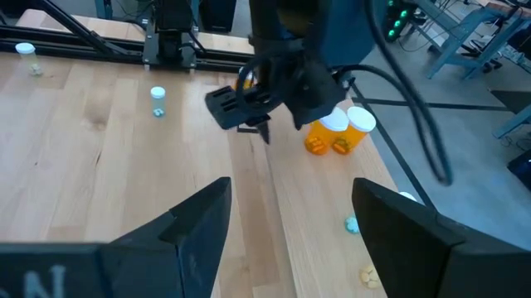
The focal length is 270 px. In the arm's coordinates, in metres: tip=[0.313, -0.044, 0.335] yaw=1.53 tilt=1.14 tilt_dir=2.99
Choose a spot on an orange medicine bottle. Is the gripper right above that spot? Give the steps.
Orange medicine bottle: pixel (327, 128)
Going straight down, the gripper lands: below the picture
Offset right in the picture ≈ 0.113 m
Offset up in the picture ≈ 0.222 m
Picture right, in the arm's axes = (cos(yaw), sin(yaw)) = (cos(1.53), sin(1.53)) = (0.041, 0.999)
Picture up, in the arm's axes = (-sin(yaw), cos(yaw)) = (-0.999, 0.041)
Move = offset right × picture right + offset up × picture up = 0.113 × (0.041, 0.999) + 0.222 × (-0.999, 0.041) = (-0.217, 0.122) m
New position = tip + move = (0.313, -0.044) + (-0.217, 0.122) = (0.096, 0.078) m
Distance to move = √((-0.217)² + 0.122²) = 0.249 m
Lined up (within 0.02 m)? 0.249 ≥ 0.02, so no
